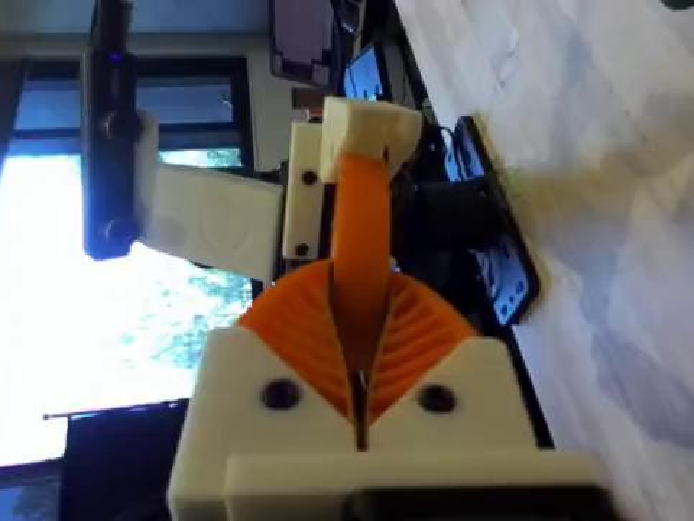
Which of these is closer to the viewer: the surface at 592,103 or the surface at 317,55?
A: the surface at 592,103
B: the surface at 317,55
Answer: A
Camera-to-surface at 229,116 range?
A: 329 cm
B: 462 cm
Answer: A
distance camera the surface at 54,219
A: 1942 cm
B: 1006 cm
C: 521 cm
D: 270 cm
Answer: D
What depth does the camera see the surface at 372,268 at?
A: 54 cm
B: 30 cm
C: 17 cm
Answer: C
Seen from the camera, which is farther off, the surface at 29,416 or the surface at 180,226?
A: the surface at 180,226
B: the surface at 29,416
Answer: B
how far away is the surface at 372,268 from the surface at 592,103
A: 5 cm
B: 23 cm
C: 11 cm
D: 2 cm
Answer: B
